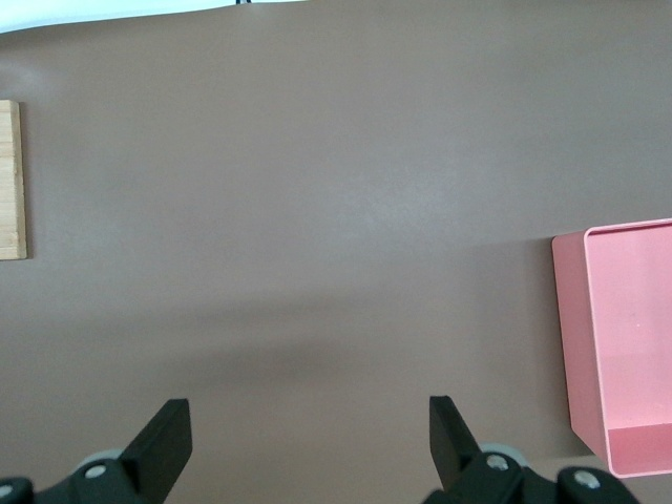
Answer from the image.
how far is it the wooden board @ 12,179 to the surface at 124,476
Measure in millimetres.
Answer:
That's roughly 684 mm.
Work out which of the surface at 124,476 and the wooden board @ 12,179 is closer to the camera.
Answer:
That would be the surface at 124,476.
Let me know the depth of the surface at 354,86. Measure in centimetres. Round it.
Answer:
The camera is 61 cm from the surface at 354,86.
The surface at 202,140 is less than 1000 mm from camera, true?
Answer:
yes
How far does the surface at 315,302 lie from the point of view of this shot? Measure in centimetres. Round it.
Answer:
Looks like 61 cm.
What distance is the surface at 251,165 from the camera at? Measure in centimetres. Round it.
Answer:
Roughly 61 cm.
